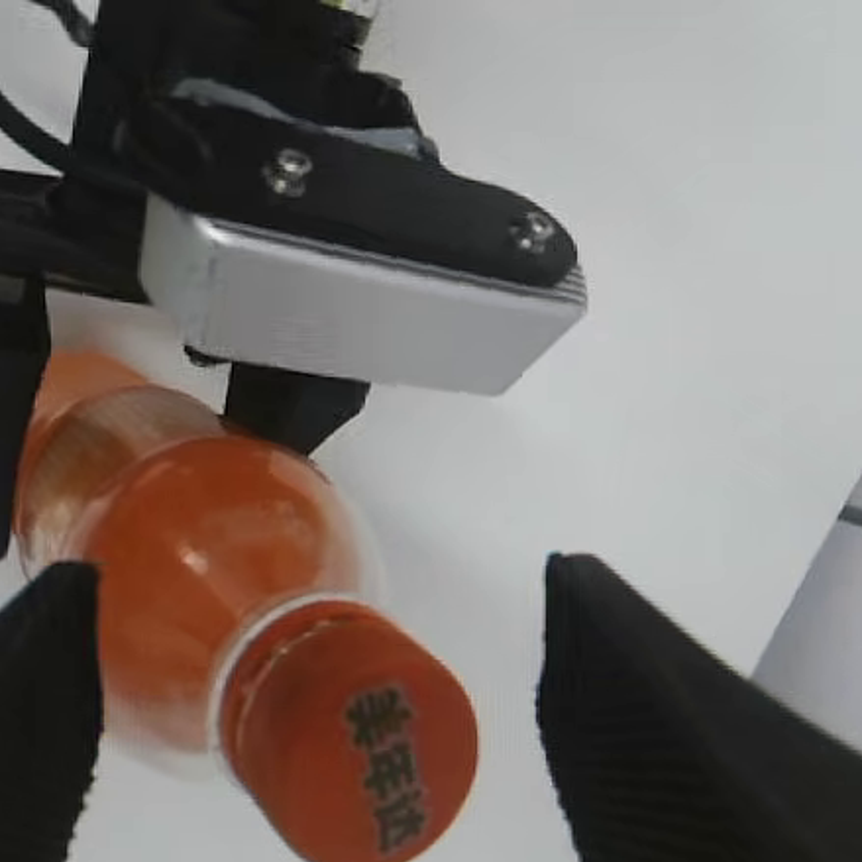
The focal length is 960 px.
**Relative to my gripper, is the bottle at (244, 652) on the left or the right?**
left

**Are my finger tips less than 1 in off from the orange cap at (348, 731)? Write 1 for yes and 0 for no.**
1

